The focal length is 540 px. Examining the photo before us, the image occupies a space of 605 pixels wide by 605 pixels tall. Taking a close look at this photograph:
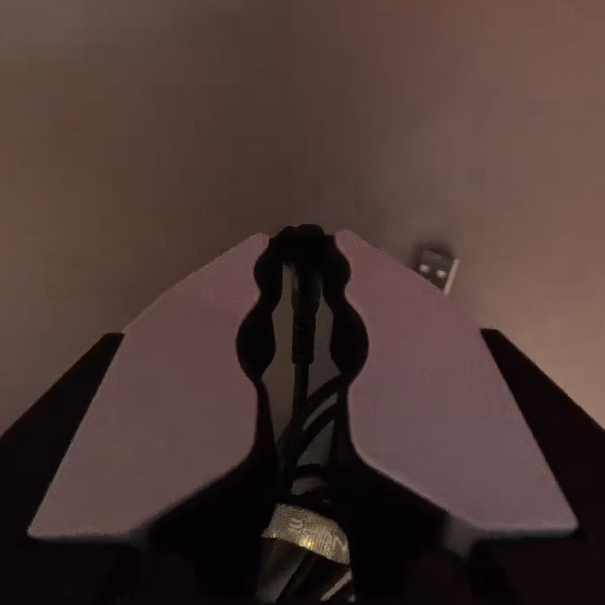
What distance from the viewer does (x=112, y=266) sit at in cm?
19.5

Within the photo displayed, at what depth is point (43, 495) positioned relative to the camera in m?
0.070

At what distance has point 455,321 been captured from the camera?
0.322ft

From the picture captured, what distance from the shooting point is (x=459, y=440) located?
77 millimetres

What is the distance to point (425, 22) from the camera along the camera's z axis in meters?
0.172

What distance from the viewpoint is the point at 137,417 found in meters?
0.081

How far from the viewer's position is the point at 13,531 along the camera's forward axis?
0.066m
